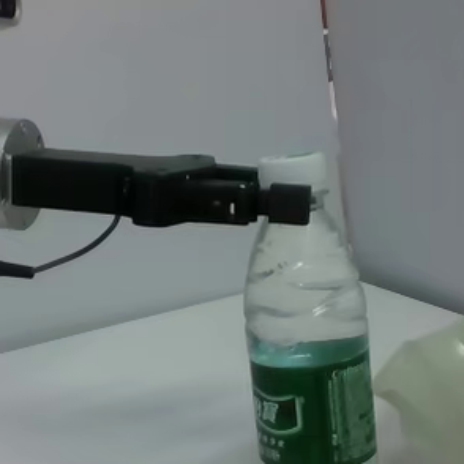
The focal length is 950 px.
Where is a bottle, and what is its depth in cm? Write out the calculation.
Position in the image: (305, 306)
Opposite edges: (248, 347), (366, 337)
Apparent span = sqrt((366 - 248)^2 + (347 - 337)^2) = 118 px
Physical span ≈ 5.6 cm
Distance = focal length * physical span / apparent span = 950 * 5.6 / 118 = 45.1 cm
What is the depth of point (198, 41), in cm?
85.4
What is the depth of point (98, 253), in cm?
86.9
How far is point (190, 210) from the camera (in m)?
0.44
